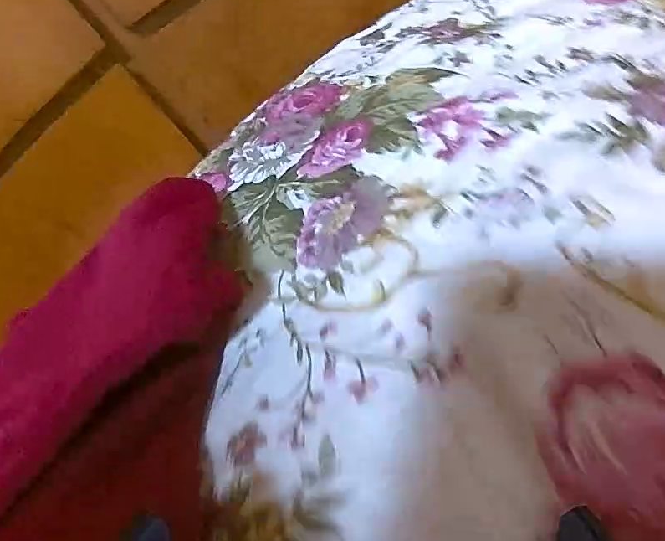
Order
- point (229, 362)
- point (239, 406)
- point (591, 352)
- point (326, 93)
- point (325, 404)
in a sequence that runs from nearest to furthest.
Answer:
point (591, 352), point (325, 404), point (239, 406), point (229, 362), point (326, 93)

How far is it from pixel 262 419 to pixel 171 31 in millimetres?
406

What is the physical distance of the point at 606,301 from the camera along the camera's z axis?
134mm

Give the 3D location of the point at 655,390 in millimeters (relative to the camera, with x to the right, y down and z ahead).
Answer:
(80, 26, 106)

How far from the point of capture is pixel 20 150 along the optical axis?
41.1 centimetres

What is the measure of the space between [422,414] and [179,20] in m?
0.44

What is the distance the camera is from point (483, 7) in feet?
1.22

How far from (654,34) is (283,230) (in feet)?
0.81

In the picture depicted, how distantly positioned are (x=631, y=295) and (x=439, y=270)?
7.2 cm

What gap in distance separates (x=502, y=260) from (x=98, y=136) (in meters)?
0.41

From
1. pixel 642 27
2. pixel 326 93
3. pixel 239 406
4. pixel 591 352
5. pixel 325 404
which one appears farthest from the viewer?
pixel 326 93

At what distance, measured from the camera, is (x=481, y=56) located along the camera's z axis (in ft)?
1.02

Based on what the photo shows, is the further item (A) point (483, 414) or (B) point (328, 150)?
(B) point (328, 150)

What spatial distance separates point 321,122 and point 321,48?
0.645 ft

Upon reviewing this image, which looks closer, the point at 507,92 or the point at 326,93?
the point at 507,92

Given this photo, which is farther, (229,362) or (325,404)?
(229,362)

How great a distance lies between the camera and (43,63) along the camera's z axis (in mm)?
394

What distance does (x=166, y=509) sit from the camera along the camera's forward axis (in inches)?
6.36

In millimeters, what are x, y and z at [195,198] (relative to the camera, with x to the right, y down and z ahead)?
(-81, -45, 298)

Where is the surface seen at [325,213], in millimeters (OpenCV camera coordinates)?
(-4, -29, 263)

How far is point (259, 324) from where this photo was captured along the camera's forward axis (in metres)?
0.23

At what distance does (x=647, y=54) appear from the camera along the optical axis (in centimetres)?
22.3

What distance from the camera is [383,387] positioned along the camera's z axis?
0.16 metres
